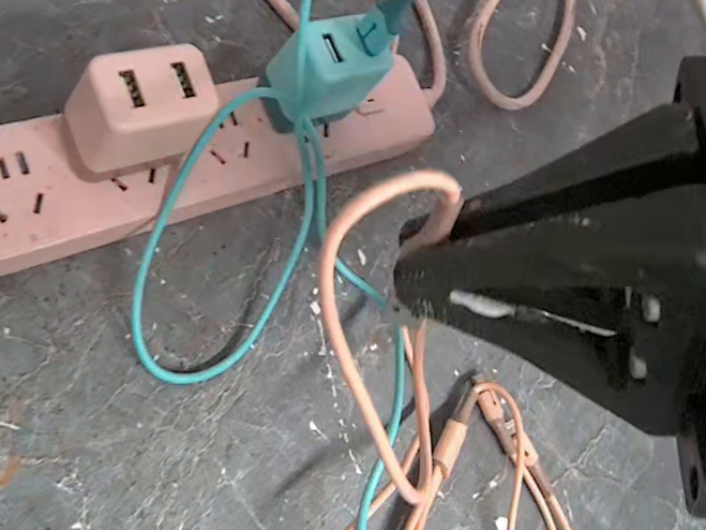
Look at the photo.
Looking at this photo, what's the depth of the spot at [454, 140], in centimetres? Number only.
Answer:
40.5
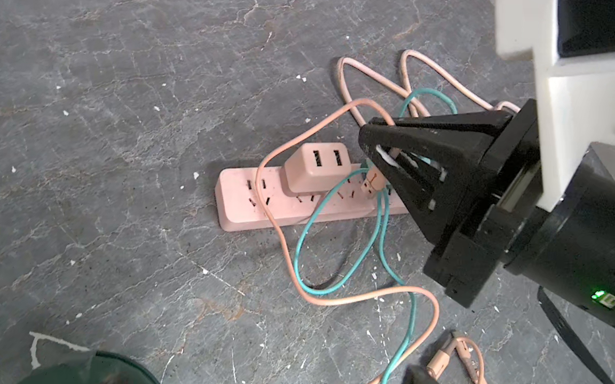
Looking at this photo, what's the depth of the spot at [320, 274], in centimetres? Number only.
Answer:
31.8
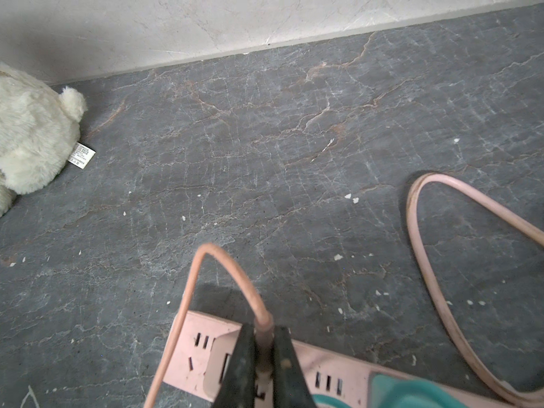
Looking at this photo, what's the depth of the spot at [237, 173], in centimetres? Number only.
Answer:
24.1
